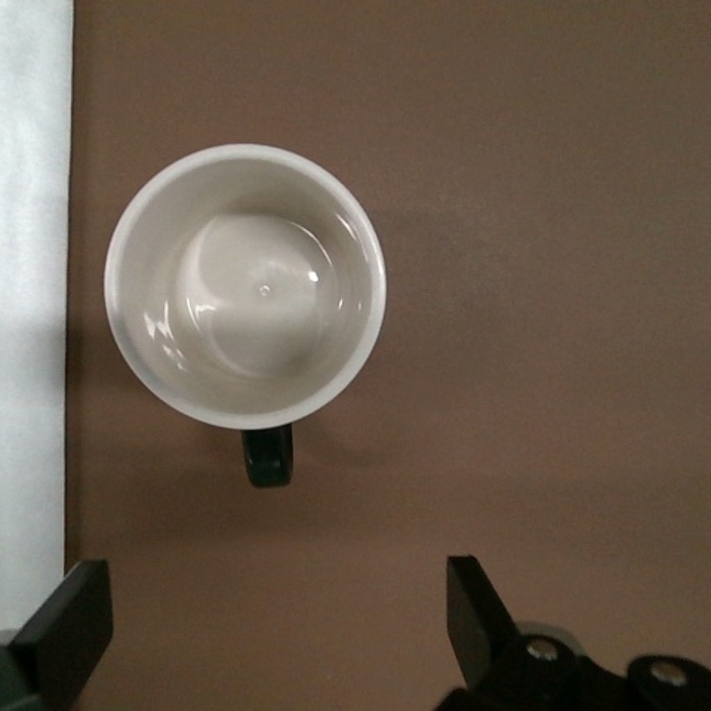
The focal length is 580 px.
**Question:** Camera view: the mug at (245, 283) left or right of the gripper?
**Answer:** The mug at (245, 283)? left.

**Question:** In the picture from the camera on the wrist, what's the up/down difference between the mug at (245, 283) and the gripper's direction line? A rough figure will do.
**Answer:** 3 inches up.

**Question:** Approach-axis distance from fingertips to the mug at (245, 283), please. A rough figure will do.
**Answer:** About 5 inches.

